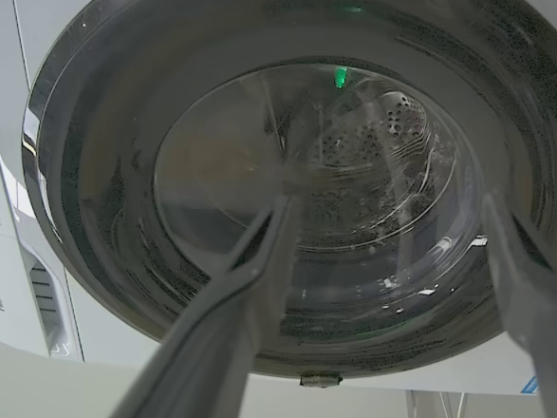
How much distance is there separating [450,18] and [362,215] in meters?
0.261

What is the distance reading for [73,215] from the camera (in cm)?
44.2

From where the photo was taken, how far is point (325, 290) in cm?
55.7

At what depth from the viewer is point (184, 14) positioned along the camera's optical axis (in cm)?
31.8

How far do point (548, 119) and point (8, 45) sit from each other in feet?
1.432

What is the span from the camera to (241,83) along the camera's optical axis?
1.277 feet

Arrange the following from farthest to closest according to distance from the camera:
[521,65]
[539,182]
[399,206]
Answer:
[399,206]
[539,182]
[521,65]

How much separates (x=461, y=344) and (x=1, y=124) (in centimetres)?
50.7

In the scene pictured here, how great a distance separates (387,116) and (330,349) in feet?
0.939

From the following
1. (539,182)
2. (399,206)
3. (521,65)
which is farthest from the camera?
(399,206)

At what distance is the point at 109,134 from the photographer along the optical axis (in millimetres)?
391

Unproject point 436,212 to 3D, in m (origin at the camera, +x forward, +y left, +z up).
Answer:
(0.472, -0.163, -0.004)

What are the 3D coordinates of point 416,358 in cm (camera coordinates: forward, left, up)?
(53.6, -15.8, -17.5)

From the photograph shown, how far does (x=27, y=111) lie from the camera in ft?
1.329

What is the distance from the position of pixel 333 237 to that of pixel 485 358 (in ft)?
0.860

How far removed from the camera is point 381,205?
1.621 ft

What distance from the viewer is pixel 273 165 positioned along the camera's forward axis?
46.6 centimetres

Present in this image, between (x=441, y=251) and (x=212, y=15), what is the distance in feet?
1.075

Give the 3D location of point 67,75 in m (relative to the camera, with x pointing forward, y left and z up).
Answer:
(0.369, 0.149, 0.097)

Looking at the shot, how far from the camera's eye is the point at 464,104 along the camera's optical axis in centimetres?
33.4

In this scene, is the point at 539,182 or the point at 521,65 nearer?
the point at 521,65

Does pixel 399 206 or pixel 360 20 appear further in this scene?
pixel 399 206

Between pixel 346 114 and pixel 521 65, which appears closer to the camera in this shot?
pixel 521 65
